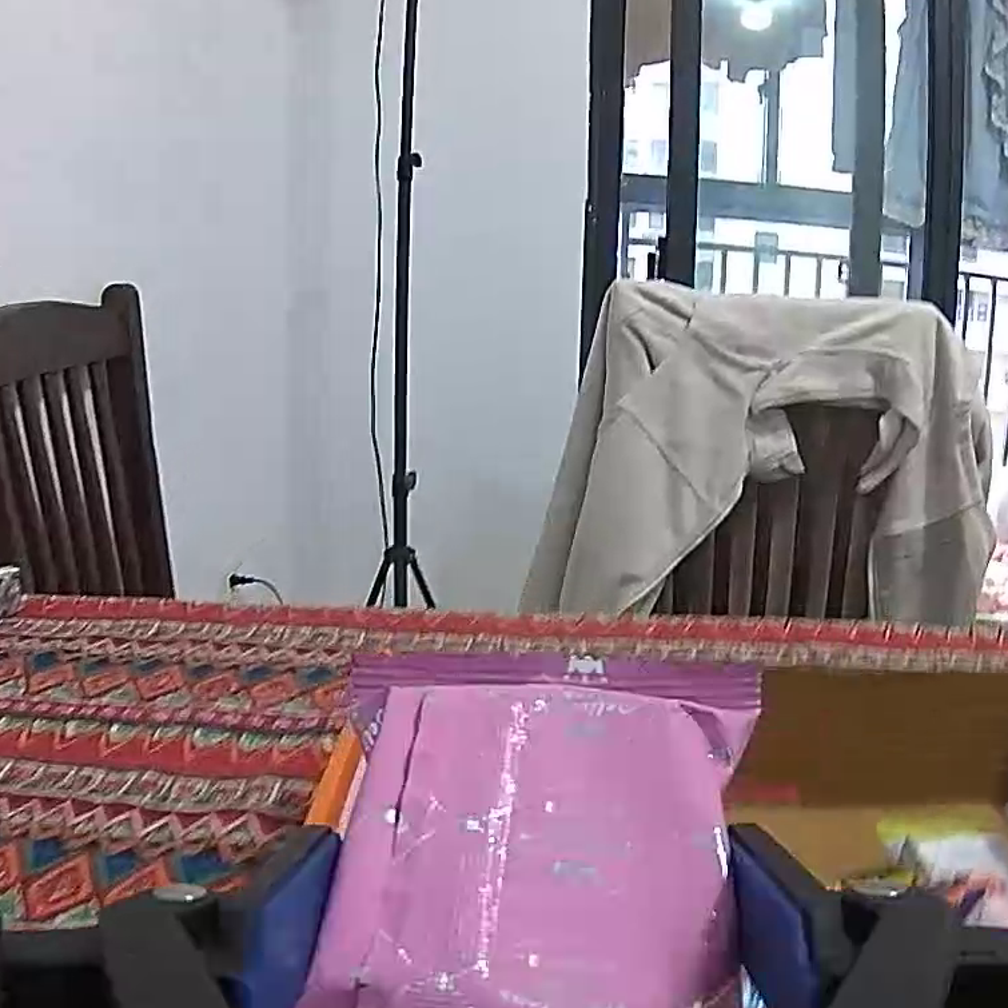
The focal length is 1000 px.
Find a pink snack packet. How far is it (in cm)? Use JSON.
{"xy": [530, 860], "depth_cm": 13.4}
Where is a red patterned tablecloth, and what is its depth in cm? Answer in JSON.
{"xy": [36, 726], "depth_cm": 49.2}
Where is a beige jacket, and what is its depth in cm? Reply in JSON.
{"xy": [757, 433], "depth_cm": 118.2}
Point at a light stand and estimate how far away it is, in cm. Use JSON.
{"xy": [410, 179], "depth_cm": 161.5}
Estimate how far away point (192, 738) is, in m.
0.488
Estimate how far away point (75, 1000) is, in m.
0.088
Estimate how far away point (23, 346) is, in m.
0.846
